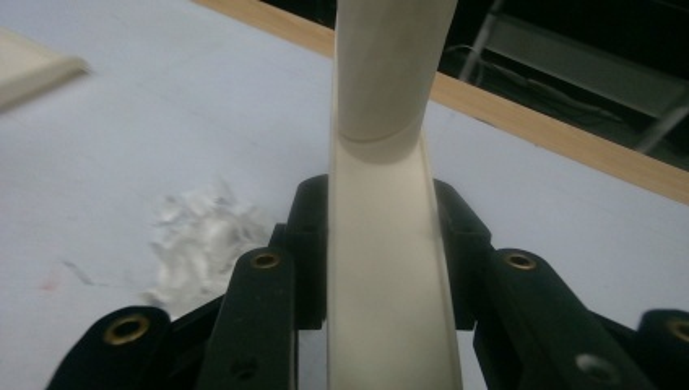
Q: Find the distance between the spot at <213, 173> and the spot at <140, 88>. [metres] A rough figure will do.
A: 0.12 metres
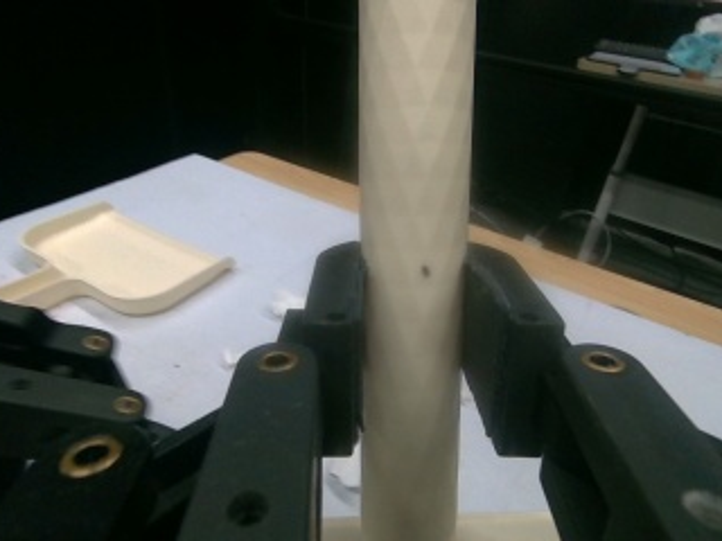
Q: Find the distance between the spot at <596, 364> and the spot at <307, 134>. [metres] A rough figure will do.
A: 1.53 metres
